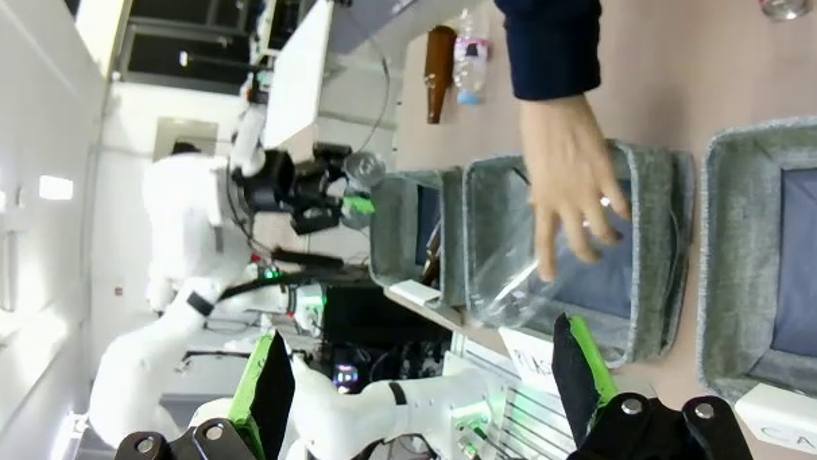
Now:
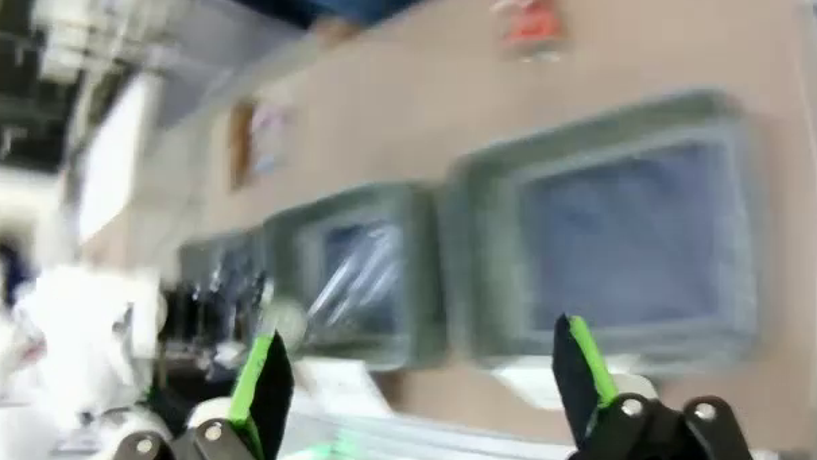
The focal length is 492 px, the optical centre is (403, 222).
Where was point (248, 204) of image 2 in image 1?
[448, 139]
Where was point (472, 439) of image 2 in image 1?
hidden
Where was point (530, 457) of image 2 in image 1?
out of view
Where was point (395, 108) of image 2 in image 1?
[629, 50]
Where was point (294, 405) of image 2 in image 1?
[475, 358]
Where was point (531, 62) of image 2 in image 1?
[796, 18]
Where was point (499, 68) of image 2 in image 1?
[757, 19]
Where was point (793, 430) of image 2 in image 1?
out of view
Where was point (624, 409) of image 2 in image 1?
on the gripper
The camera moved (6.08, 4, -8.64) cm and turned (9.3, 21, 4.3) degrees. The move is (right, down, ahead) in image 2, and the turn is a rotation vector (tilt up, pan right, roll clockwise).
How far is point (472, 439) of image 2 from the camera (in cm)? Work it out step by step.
In image 1: hidden, so can't triangulate
Estimated depth ≈ 70.7 cm
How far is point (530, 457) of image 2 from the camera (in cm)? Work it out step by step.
In image 1: out of view, so can't triangulate
Estimated depth ≈ 63.5 cm
